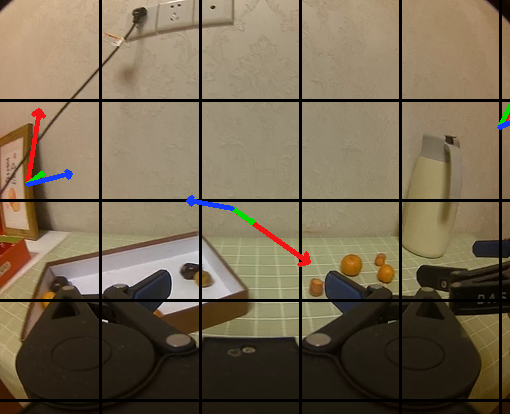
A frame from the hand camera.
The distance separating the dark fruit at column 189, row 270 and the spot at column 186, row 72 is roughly 41 centimetres.
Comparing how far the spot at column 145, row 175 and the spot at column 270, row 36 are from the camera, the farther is the spot at column 145, row 175.
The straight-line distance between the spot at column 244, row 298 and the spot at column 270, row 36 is 51 centimetres.
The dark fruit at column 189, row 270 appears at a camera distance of 38 centimetres.
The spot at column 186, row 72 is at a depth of 44 centimetres.
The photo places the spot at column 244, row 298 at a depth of 31 centimetres.
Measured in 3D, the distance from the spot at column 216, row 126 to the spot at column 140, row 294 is 44 centimetres.
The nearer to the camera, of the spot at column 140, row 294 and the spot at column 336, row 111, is the spot at column 140, row 294.
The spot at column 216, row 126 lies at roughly 48 centimetres from the camera.
